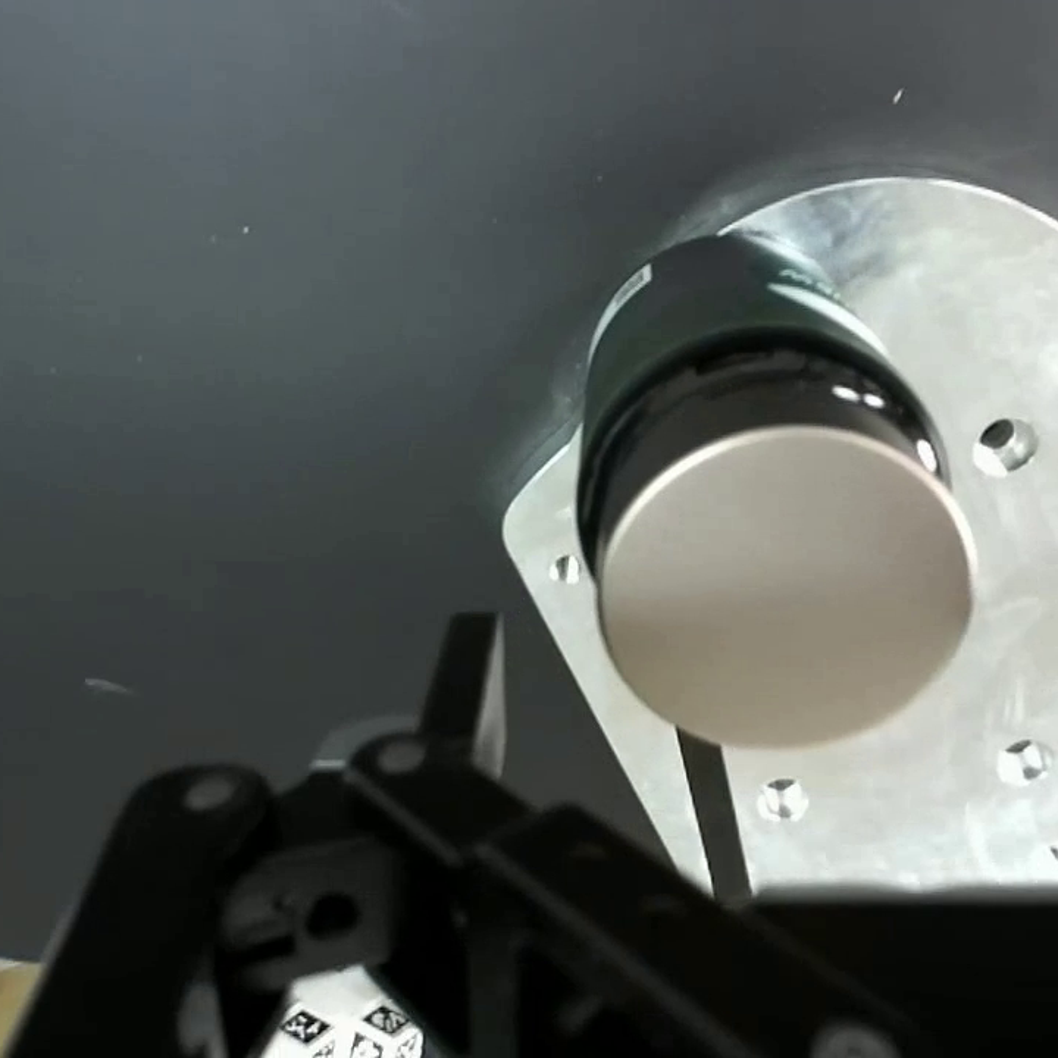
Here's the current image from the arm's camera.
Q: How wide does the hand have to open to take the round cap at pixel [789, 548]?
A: approx. 5.3 centimeters
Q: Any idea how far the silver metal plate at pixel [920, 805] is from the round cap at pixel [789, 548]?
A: approx. 19.1 centimeters
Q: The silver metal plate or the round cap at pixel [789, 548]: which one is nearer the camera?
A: the round cap
